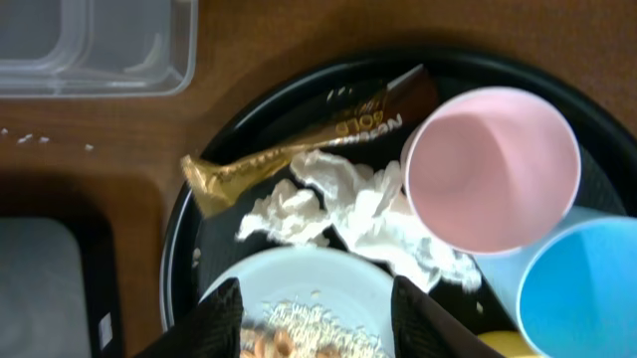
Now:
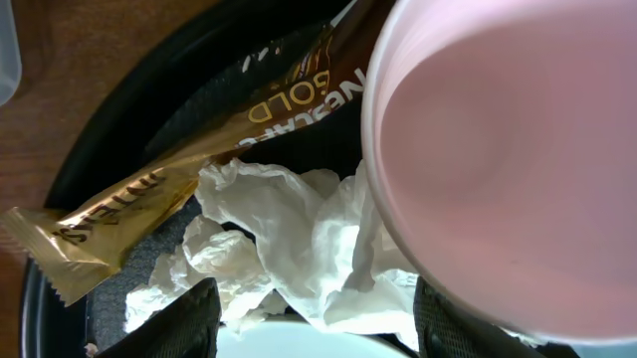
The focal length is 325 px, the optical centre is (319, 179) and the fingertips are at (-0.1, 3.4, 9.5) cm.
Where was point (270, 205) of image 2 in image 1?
[335, 178]
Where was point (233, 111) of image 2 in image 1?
[326, 124]
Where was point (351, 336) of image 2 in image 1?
[362, 262]
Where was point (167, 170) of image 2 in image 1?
[286, 150]
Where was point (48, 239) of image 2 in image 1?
[200, 177]
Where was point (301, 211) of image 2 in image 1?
[349, 185]
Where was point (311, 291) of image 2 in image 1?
[351, 227]
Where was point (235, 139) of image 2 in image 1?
[326, 140]
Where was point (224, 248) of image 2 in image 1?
[303, 199]
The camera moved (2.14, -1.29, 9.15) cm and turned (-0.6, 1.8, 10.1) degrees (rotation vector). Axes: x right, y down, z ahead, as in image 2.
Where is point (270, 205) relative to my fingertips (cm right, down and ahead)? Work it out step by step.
Match in image 1: (335, 178)
Lens distortion: small
Without the rotation = (335, 178) rotated by (0.6, -1.8, -10.1) degrees = (324, 173)
Parallax in x = 324 - 270 = 54 px
Pixels from centre = 324 - 319 = 5 px
Depth = (focal length * move right - pixels from centre * move ahead) / parallax = (325 * 2.14 - 5 * 9.15) / 54 = (695.5 - 45.75) / 54 = 649.75 / 54 = 12.0 cm
Right of the camera = (x - centre x) * depth / focal length = (270 - 319) * 12.0 / 325 = -1.8 cm
Down from the camera = (y - centre y) * depth / focal length = (205 - 179) * 12.0 / 325 = 1.0 cm
Offset = (right, down, depth) - fingertips = (-1.8, 1.0, 12.0) - (-0.1, 3.4, 9.5) = (-1.7, -2.4, 2.5) cm
Between the fingers? no
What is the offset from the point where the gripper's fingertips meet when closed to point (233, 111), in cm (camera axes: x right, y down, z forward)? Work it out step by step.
Match in image 1: (326, 124)
Lens distortion: small
Without the rotation = (326, 124) rotated by (0.6, -1.8, -10.1) degrees = (306, 121)
Parallax in x = 306 - 233 = 73 px
Pixels from centre = 306 - 319 = -13 px
Depth = (focal length * move right - pixels from centre * move ahead) / parallax = (325 * 2.14 - (-13) * 9.15) / 73 = (695.5 - (-118.95)) / 73 = 814.45 / 73 = 11.2 cm
Right of the camera = (x - centre x) * depth / focal length = (233 - 319) * 11.2 / 325 = -3.0 cm
Down from the camera = (y - centre y) * depth / focal length = (111 - 179) * 11.2 / 325 = -2.3 cm
Offset = (right, down, depth) - fingertips = (-3.0, -2.3, 11.2) - (-0.1, 3.4, 9.5) = (-2.9, -5.7, 1.7) cm
Between the fingers? no
